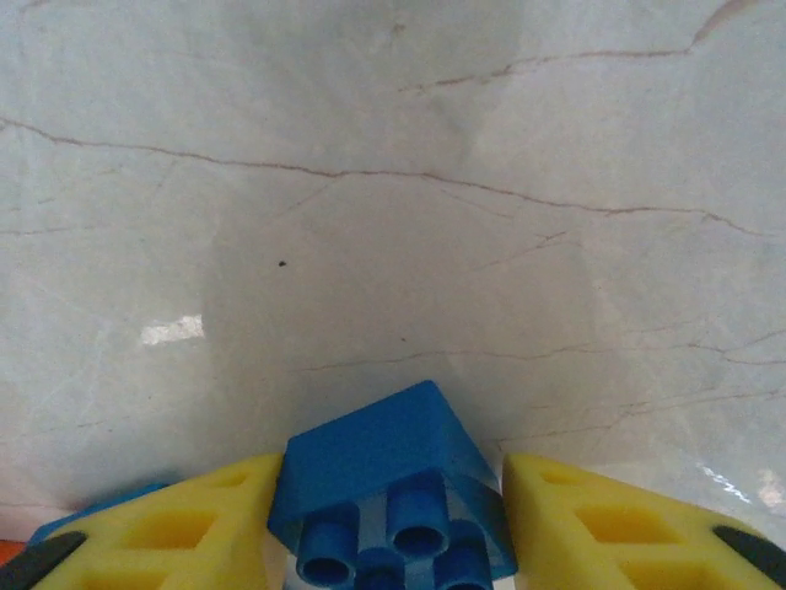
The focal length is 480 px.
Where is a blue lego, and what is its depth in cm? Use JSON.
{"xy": [388, 500], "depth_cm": 7.3}
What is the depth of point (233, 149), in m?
0.066
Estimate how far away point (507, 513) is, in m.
0.093
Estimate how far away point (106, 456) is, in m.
0.096
